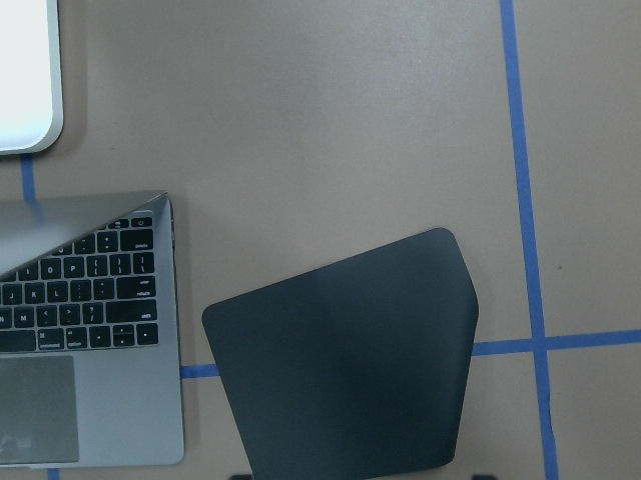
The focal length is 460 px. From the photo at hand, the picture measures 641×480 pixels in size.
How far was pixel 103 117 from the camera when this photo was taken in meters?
0.38

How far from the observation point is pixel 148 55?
1.229 feet

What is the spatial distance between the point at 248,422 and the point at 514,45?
36.2 cm

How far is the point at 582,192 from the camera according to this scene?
1.161 ft

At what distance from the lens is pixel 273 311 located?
0.36 m

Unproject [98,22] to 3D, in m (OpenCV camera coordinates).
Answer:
(-0.182, -0.177, 0.377)

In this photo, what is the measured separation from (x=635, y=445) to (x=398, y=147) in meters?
0.29

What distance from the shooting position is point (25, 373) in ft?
1.21

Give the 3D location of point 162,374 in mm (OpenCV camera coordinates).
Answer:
(-124, 107, 362)

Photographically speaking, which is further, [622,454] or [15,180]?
[15,180]

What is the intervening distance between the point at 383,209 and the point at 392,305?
75 millimetres

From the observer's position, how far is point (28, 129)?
1.195ft

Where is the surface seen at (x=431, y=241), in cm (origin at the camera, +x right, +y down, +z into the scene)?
(8.6, 0.3, 35.9)

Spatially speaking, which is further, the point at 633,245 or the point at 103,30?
the point at 103,30

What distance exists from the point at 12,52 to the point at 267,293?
0.28m

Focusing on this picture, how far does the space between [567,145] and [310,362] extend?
0.26 meters

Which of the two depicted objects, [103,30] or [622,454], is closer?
[622,454]

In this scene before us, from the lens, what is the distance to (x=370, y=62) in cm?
36.5

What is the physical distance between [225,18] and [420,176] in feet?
0.66

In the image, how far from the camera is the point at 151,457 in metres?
0.36

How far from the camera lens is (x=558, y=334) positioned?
353 millimetres
